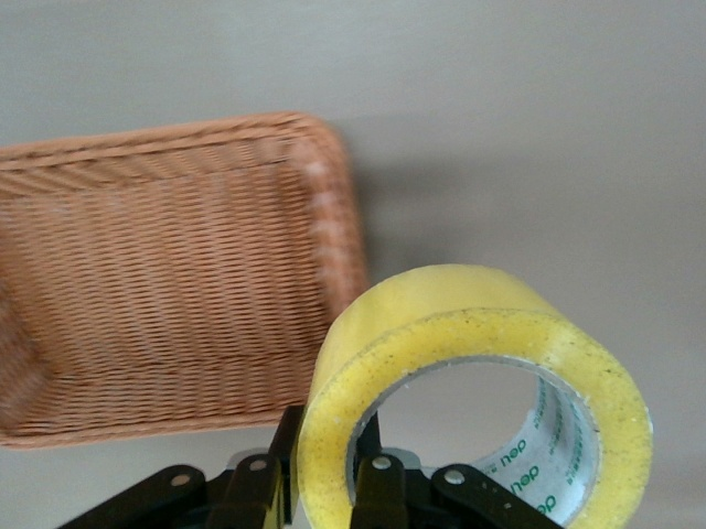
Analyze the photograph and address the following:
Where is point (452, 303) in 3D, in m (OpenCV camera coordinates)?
(0.027, 0.010, 0.120)

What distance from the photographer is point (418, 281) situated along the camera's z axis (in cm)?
14.3

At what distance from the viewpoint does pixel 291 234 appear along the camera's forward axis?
14.05 inches

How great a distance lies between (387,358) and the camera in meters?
0.12

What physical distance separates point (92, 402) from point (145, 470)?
0.12m

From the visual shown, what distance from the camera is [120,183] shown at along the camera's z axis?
0.33m

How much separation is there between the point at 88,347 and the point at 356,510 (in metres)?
0.39

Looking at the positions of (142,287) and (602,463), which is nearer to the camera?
(602,463)

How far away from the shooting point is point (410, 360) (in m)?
0.12

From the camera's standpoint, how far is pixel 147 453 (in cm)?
44.8

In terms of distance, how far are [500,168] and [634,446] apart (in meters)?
0.26

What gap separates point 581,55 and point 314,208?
0.23 m

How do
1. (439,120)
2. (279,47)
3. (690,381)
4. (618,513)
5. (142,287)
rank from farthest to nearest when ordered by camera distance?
(690,381), (142,287), (439,120), (279,47), (618,513)

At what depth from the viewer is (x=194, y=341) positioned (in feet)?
1.30

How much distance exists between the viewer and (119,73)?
1.015 ft

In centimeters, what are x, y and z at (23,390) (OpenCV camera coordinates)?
(-30.2, 11.0, 38.5)

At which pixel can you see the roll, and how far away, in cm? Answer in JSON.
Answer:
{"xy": [474, 397], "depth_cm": 42.7}

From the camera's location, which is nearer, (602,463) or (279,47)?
(602,463)
